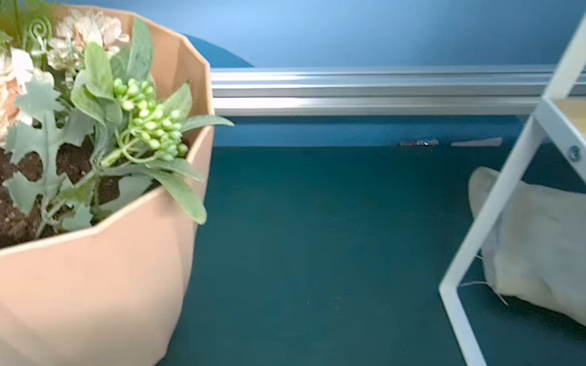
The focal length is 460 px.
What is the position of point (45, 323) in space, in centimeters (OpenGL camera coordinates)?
(-9.6, -5.2, -16.2)

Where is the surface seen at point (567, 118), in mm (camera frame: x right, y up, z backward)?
(119, 29, -251)

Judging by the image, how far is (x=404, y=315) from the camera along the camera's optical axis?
351 mm

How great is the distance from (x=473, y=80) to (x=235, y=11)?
20.7cm

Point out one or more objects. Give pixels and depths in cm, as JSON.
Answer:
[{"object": "peach pot", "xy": [41, 297], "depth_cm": 14.9}]

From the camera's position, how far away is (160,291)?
20.2 centimetres

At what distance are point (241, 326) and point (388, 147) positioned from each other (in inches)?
8.87

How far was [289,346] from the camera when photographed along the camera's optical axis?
320 millimetres

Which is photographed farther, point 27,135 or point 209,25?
point 209,25

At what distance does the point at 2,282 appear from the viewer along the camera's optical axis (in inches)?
5.32

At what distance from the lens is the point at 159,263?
0.187 meters

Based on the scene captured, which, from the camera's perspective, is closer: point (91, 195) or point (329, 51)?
point (91, 195)

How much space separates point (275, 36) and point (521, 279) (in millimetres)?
255

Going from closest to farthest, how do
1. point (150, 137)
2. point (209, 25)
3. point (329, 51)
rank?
point (150, 137)
point (209, 25)
point (329, 51)

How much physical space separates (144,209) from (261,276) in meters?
0.204

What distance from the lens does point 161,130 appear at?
5.90 inches

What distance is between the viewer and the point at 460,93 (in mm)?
431

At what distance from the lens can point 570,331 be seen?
36.8cm
